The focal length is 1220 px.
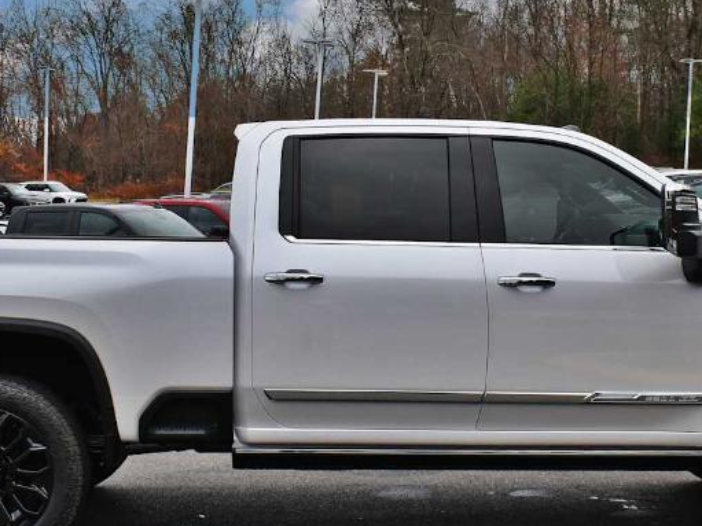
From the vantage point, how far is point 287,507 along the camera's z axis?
632cm

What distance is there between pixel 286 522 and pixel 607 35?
61.9m

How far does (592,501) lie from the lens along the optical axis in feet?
21.0

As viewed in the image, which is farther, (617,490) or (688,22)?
(688,22)

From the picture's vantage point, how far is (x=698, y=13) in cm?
6624

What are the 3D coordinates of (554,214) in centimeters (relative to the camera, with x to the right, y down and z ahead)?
(87, -21, 522)

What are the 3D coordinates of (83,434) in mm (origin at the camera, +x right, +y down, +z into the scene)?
(-1135, 728, 5227)

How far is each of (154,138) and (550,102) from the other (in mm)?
22689

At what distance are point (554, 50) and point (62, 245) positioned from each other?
203 ft

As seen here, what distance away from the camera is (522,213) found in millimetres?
5214

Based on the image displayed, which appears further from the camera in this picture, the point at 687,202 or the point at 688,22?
the point at 688,22

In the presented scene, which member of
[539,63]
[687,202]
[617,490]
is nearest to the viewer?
[687,202]

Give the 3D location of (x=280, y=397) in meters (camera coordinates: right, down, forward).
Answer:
(-0.29, 0.56, 5.11)

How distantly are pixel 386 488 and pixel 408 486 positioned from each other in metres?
0.13

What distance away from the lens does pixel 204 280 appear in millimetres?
5069

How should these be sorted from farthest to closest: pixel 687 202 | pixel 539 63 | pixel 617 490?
pixel 539 63 > pixel 617 490 > pixel 687 202

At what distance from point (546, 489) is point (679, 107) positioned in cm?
6235

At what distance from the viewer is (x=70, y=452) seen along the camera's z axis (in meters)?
5.07

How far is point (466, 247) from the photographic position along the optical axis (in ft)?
16.8

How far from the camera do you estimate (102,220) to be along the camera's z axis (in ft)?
52.1

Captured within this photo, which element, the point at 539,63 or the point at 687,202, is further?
the point at 539,63

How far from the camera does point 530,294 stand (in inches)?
199

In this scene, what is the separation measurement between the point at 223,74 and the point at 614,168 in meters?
65.6
